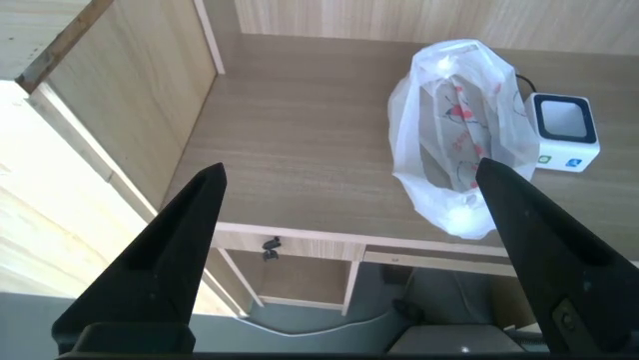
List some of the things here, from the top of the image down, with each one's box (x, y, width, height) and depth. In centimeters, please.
- white plastic bag: [388, 40, 151, 199], 61.3 cm
- white electronic device: [525, 93, 75, 79], 52.0 cm

